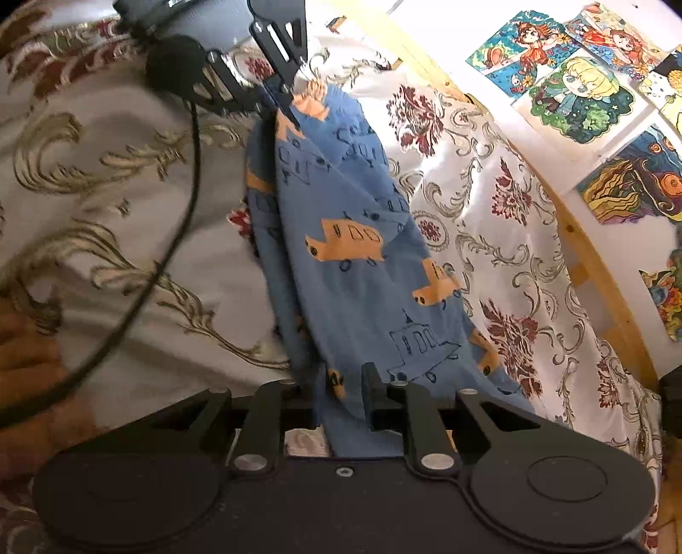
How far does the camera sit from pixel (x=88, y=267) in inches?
It's about 4.2 inches away.
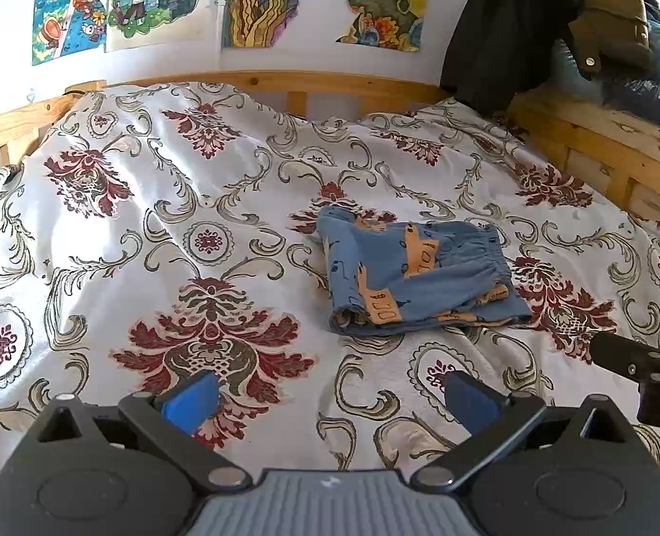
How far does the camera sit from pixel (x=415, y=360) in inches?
It's about 11.4 inches away.
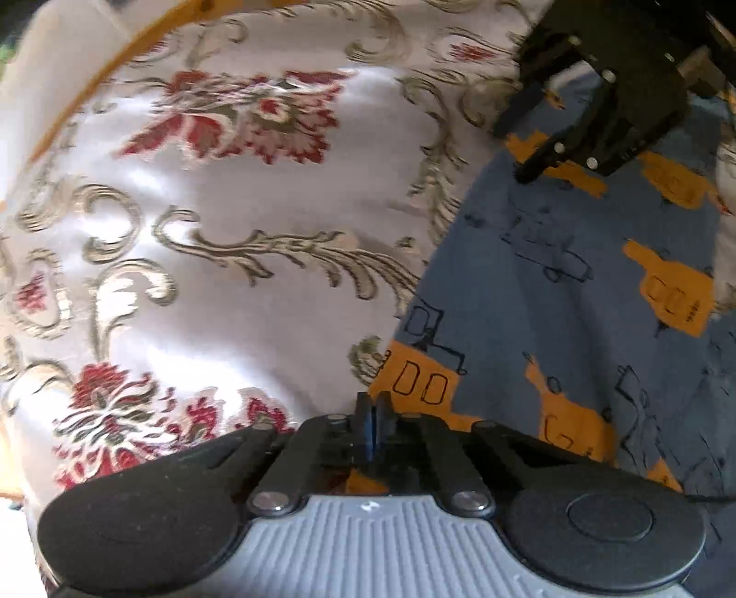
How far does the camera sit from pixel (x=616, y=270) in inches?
It's about 6.2 inches away.
